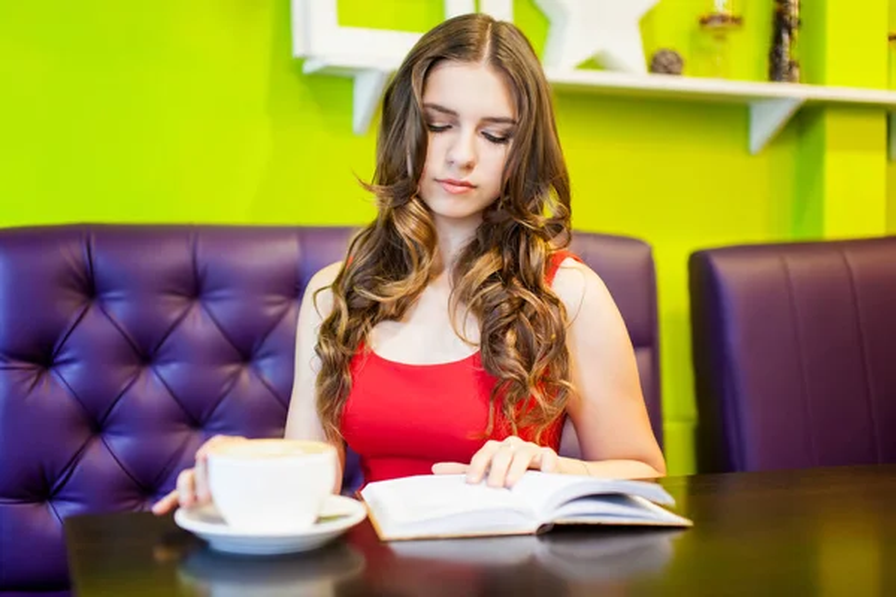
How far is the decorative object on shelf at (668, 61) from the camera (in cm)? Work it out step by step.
Opposite edges: (650, 61), (683, 61)
Actual span ≈ 7.8 cm
Span in pixels = 683 - 650 = 33 px
Focal length ≈ 1130 px
Depth = focal length * actual span / span in pixels = 1130 * 7.8 / 33 = 267.1 cm
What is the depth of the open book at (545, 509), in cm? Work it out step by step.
Opposite edges: (367, 509), (670, 495)
Actual span ≈ 29.0 cm
Span in pixels = sqrt((670 - 367)^2 + (509 - 495)^2) = 303 px
Depth = focal length * actual span / span in pixels = 1130 * 29.0 / 303 = 108.2 cm
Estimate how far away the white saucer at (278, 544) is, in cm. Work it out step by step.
Opposite edges: (179, 527), (367, 513)
Actual span ≈ 16.6 cm
Span in pixels = sqrt((367 - 179)^2 + (527 - 513)^2) = 189 px
Depth = focal length * actual span / span in pixels = 1130 * 16.6 / 189 = 99.2 cm
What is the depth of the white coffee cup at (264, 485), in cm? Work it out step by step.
Opposite edges: (207, 474), (338, 474)
Actual span ≈ 11.3 cm
Span in pixels = 338 - 207 = 131 px
Depth = focal length * actual span / span in pixels = 1130 * 11.3 / 131 = 97.5 cm
